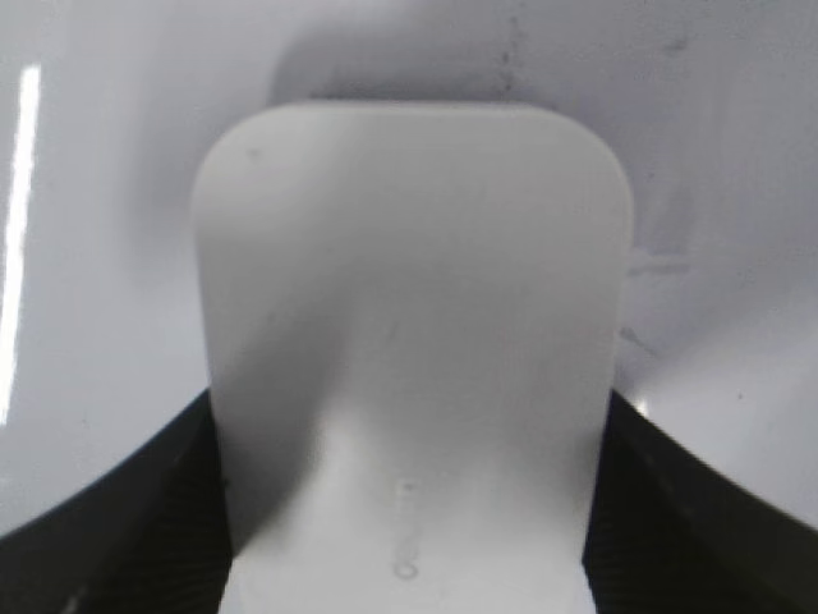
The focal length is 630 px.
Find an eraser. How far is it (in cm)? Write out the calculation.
Pixel: (410, 333)
Opposite edges: (207, 358), (612, 358)
Span in the image = 612 - 207 = 405 px
Physical span ≈ 6.1 cm
Distance = focal length · physical span / span in the image = 630 · 6.1 / 405 = 9.5 cm
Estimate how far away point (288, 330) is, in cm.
9.4
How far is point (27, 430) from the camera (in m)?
0.15
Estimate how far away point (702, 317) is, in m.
0.13
